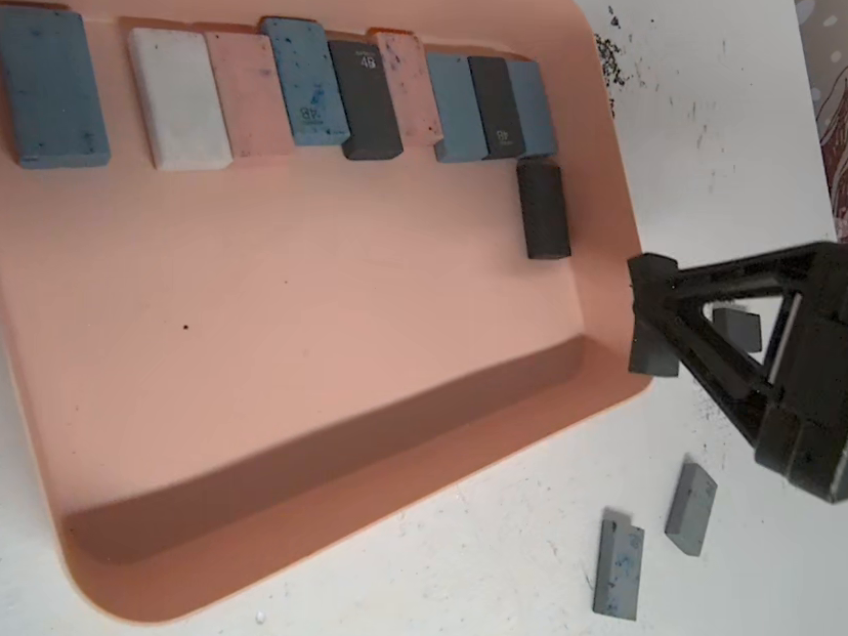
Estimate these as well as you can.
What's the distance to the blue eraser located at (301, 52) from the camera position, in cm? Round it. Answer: Approximately 27 cm
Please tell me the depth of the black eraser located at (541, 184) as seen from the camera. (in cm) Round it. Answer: Approximately 35 cm
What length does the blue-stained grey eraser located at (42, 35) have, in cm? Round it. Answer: Approximately 5 cm
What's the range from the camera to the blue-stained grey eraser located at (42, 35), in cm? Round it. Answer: Approximately 21 cm
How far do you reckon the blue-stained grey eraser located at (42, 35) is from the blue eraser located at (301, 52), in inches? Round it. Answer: Approximately 3 in
